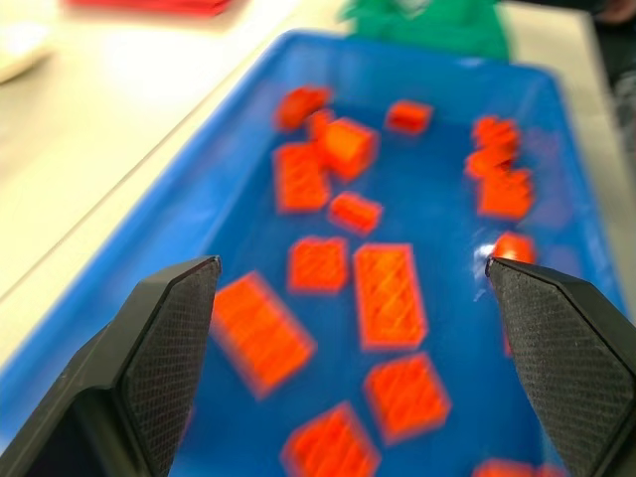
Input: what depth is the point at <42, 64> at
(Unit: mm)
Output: About 398mm
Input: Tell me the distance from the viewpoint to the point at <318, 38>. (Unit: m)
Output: About 0.328m
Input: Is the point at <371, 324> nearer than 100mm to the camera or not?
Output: No
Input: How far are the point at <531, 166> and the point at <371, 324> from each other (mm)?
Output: About 174mm
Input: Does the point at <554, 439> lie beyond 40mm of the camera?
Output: Yes
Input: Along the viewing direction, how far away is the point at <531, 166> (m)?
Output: About 0.277m
